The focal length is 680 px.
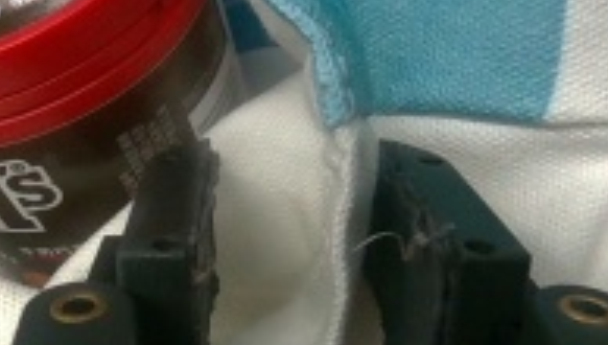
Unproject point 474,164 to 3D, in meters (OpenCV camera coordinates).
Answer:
(0.023, -0.001, 0.099)

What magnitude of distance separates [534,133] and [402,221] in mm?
34

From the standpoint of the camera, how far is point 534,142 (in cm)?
10.7

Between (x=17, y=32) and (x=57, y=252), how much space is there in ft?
0.143

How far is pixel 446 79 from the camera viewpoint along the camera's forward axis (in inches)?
4.12

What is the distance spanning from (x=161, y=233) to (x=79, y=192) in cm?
4.2

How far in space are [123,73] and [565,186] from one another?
6.5cm

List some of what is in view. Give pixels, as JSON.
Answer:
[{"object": "white tote bag", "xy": [299, 315]}]

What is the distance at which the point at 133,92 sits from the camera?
0.324ft

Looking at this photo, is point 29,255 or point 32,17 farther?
point 29,255

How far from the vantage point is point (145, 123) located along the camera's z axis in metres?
0.104

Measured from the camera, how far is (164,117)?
10.4cm

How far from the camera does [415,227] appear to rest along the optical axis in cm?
8.0

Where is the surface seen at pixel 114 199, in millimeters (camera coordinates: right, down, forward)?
(-31, 4, 107)

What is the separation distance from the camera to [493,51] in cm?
10.5

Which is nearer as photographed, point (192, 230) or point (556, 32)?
point (192, 230)

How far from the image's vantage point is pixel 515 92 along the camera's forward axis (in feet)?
0.350
